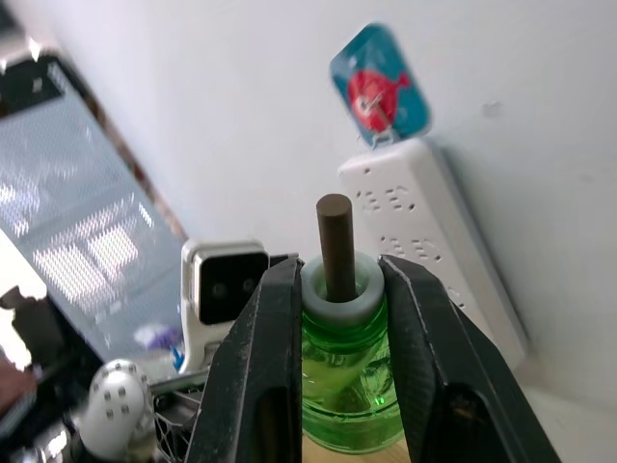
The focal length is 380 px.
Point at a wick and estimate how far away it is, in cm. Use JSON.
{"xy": [335, 246], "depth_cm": 8.2}
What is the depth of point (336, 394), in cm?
9.7
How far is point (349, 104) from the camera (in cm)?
28.5
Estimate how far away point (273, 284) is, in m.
0.08
